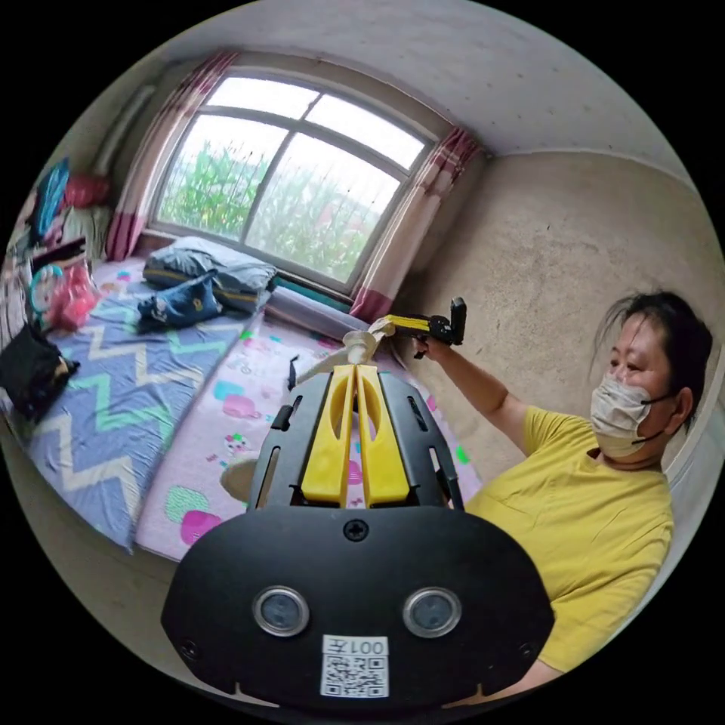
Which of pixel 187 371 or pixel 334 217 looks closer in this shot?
pixel 187 371

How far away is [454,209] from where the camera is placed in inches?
77.92

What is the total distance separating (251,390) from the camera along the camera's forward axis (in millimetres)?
1012

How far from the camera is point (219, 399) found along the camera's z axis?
849mm

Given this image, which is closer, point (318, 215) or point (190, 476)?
point (190, 476)

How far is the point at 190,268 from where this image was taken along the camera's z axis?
953mm

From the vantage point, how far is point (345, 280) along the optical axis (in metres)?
2.327

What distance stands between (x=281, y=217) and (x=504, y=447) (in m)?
2.817

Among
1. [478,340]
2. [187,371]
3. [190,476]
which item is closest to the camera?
[190,476]

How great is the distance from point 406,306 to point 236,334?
1942 mm

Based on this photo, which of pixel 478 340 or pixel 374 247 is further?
pixel 374 247

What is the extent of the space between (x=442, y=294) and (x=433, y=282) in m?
0.249

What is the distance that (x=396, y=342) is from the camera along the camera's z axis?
2.435 meters

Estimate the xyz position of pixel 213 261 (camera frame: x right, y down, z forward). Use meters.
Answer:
(-1.031, -0.718, 1.087)

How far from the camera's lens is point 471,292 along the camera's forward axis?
168.5 centimetres

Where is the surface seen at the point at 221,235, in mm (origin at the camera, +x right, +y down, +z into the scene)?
(-1561, -1433, 1677)

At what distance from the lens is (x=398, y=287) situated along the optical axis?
6.925ft

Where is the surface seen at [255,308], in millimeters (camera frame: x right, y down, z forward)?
(-827, -448, 1407)

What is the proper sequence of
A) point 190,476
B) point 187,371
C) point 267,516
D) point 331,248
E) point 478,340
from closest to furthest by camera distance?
point 267,516 < point 190,476 < point 187,371 < point 478,340 < point 331,248

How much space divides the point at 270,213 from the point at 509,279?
2.355m

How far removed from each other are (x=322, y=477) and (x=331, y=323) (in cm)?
187.4

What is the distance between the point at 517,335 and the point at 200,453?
1871 millimetres

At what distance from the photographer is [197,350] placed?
0.892 m
